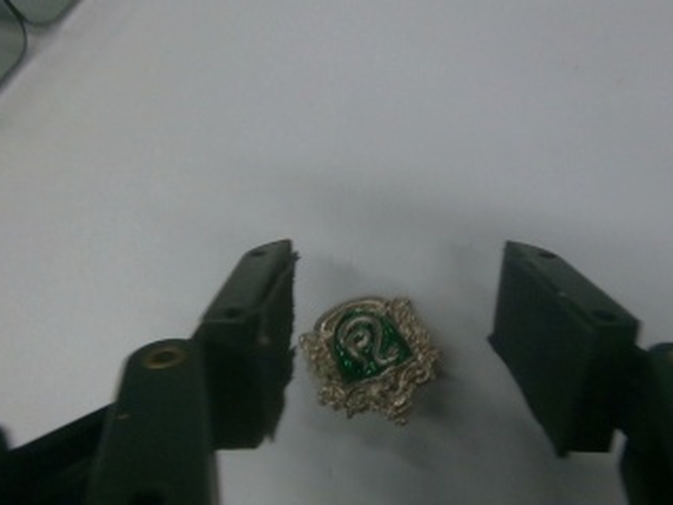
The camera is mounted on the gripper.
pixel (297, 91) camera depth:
174 mm
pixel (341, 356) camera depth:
123 mm
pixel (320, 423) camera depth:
124 mm
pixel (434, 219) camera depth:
144 mm
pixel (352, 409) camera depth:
118 mm
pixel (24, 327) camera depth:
149 mm
